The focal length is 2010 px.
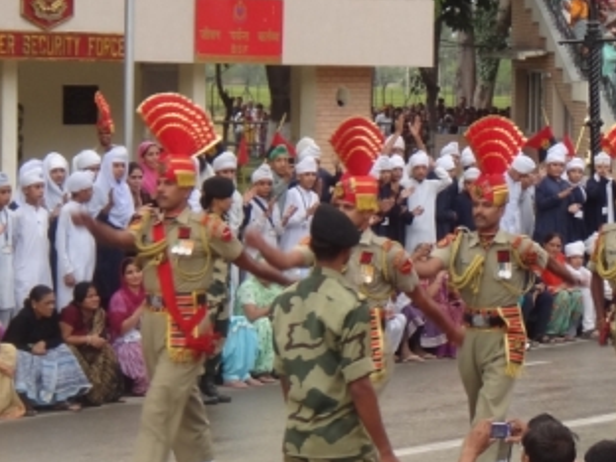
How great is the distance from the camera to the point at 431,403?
52.7 feet

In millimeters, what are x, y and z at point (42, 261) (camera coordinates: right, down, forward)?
(-2171, 249, 16787)

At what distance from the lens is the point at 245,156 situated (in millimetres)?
25819

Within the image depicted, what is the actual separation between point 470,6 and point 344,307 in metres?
31.4

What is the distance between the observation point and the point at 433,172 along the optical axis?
68.5 feet

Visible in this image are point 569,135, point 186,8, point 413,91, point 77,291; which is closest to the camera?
point 77,291

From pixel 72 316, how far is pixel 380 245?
4711 millimetres

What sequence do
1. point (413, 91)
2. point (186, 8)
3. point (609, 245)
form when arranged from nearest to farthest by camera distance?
point (609, 245) < point (186, 8) < point (413, 91)

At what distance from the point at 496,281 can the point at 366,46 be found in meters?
17.7

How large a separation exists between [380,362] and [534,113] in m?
26.5

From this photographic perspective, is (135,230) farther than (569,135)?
No

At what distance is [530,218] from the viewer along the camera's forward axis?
2082 centimetres

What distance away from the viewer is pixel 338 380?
29.7 ft

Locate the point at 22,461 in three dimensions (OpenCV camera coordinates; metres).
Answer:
(-1.90, 1.54, 13.75)

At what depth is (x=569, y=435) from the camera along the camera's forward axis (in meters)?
7.43

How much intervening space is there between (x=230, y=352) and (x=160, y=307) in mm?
5443

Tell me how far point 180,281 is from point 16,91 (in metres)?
15.5

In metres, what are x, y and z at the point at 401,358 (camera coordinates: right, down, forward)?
(0.86, 1.18, 18.57)

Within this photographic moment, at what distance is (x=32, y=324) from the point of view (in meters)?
15.6

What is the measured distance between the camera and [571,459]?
7402 mm

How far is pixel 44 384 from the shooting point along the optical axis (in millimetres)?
15589

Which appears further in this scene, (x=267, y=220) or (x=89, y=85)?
(x=89, y=85)

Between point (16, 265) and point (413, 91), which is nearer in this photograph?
point (16, 265)
